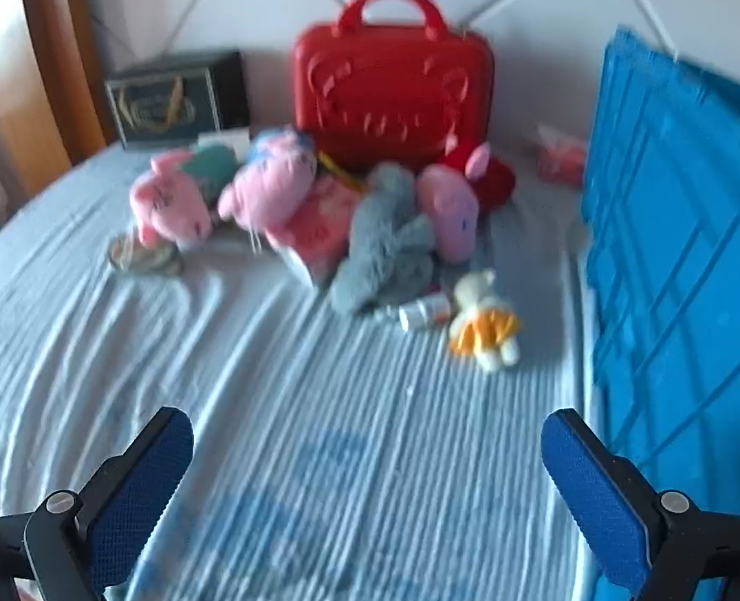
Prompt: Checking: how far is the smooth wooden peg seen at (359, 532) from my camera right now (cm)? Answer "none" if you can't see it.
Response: none

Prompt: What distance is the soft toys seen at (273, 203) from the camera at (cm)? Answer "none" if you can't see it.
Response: Looks like 43.3 cm.

